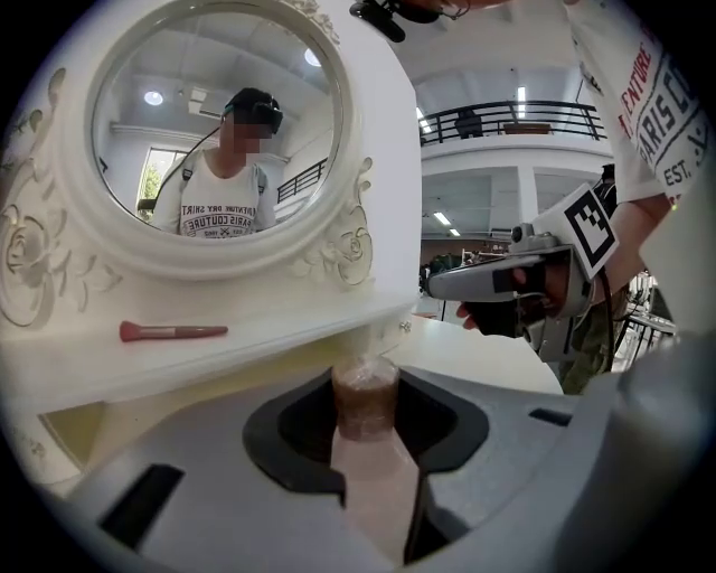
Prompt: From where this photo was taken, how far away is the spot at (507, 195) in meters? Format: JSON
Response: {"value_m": 2.65}

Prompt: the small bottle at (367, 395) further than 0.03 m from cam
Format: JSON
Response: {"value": true}

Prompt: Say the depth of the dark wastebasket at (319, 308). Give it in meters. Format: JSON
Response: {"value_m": null}

